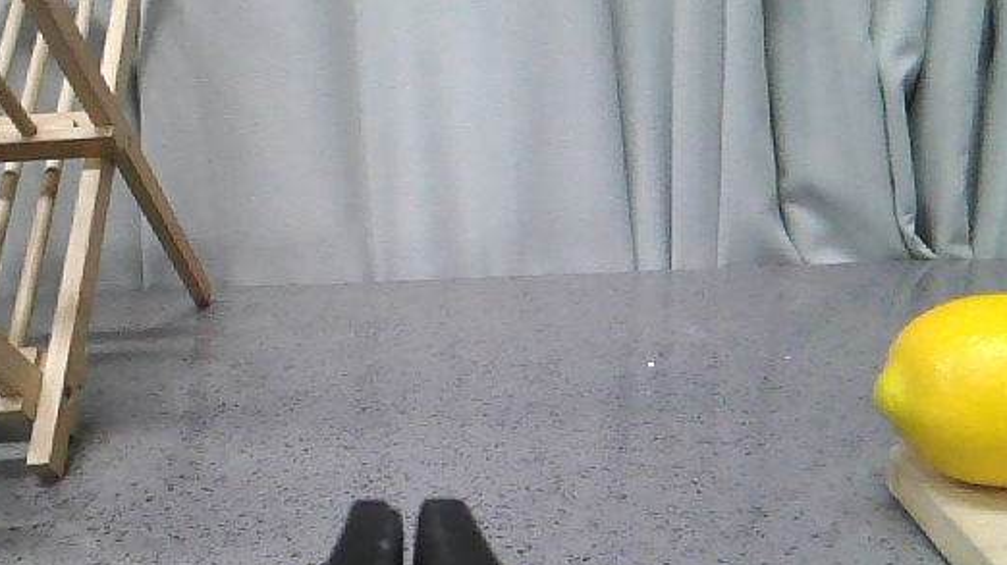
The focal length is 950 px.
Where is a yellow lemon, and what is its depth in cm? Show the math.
Pixel: (952, 388)
Opposite edges: (951, 301), (951, 475)
Size in the image = 475 - 301 = 174 px
Actual size: about 5.7 cm
Depth = focal length * actual size / size in the image = 950 * 5.7 / 174 = 31.1 cm
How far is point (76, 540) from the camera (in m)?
0.372
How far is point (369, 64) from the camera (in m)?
0.707
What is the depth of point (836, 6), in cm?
62.9
